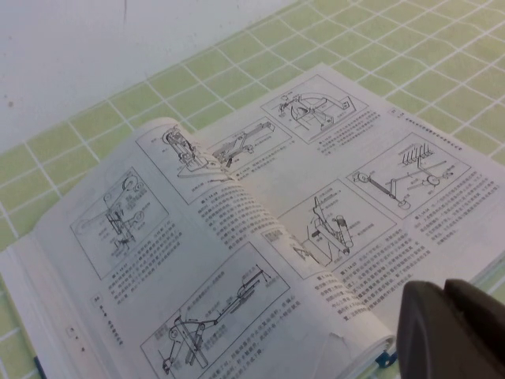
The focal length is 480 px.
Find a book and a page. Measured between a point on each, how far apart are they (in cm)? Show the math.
Book: at (249, 246), depth ≈ 32.3 cm
Page: at (390, 204), depth ≈ 39.4 cm
Offset in the image plane ≈ 11.9 cm
Depth offset = 39.4 - 32.3 = 7.1 cm
Distance = √(offset in the image plane² + depth offset²) = √(11.9² + 7.1²) = 13.9 cm
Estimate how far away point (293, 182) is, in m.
0.420
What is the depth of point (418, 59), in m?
0.550
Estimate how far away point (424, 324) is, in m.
0.090
